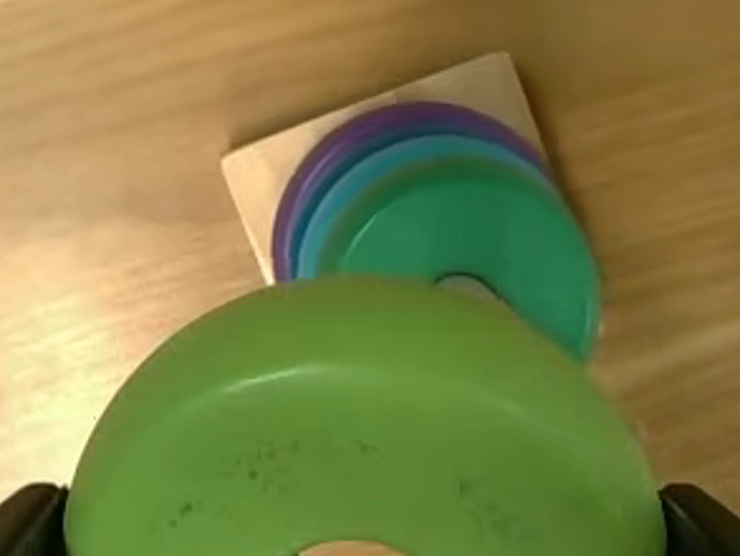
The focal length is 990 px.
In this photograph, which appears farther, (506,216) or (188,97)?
(188,97)

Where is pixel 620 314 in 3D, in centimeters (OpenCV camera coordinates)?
(7.5, 1.1, 29.9)

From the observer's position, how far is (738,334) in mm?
303

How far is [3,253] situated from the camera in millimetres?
284

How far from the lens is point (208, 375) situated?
76 millimetres

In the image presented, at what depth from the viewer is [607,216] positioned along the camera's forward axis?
29.4 centimetres

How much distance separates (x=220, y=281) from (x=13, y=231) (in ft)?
0.202

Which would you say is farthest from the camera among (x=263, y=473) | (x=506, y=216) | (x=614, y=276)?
(x=614, y=276)

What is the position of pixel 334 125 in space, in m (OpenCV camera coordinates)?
(-0.010, -0.041, 0.262)

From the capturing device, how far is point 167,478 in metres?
0.076

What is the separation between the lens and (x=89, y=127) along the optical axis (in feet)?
0.916

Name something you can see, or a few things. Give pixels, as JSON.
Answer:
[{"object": "light green ring", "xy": [364, 370]}, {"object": "purple ring", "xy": [316, 170]}]

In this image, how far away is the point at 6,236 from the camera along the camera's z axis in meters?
0.284

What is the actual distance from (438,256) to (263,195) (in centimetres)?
8.6

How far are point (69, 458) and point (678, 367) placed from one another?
0.607ft

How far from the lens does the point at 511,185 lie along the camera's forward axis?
0.194m

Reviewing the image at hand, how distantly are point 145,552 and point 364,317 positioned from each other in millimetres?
25
